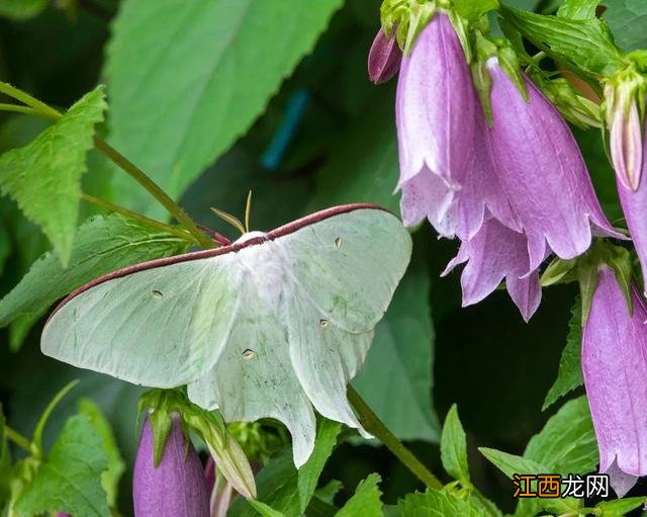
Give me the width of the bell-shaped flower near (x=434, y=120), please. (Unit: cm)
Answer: 2
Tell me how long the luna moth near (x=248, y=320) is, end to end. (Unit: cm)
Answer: 9
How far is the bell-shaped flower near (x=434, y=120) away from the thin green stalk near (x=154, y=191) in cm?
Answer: 9
